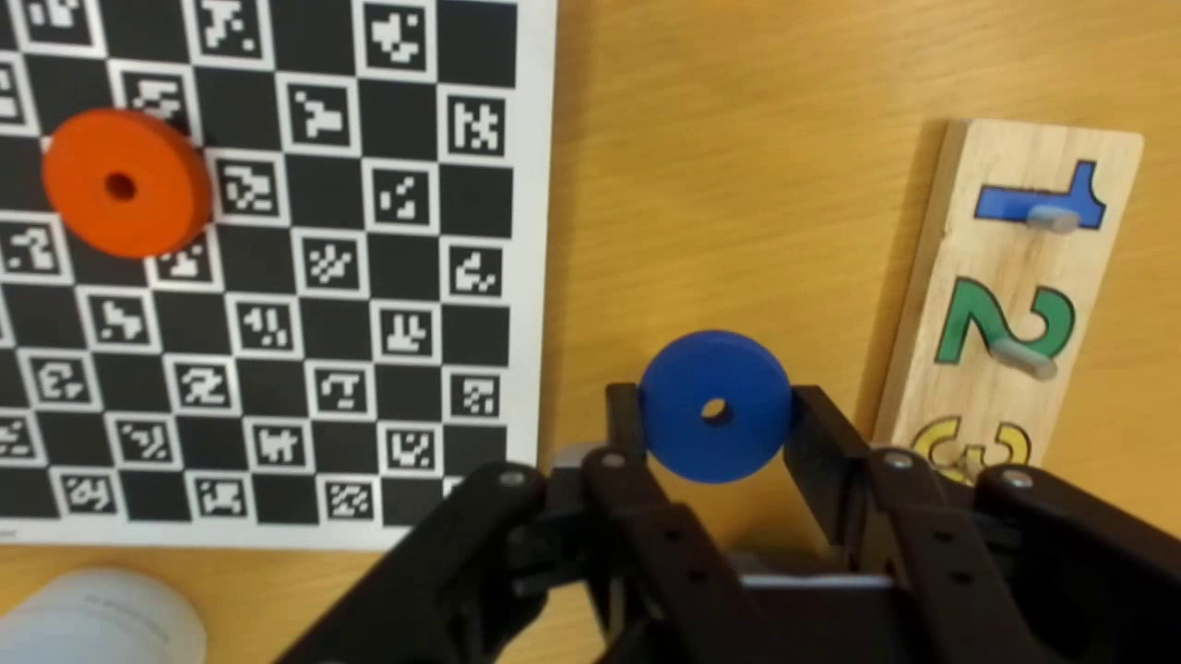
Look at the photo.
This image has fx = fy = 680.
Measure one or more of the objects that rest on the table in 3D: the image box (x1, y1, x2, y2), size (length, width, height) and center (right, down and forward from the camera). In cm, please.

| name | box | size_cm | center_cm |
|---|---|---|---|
| white cylindrical object | [1027, 205, 1081, 234] | [0.7, 0.7, 2.5] | [13.0, -3.4, 19.8] |
| white cylindrical object | [988, 338, 1057, 381] | [0.7, 0.6, 3.4] | [12.6, 0.5, 20.6] |

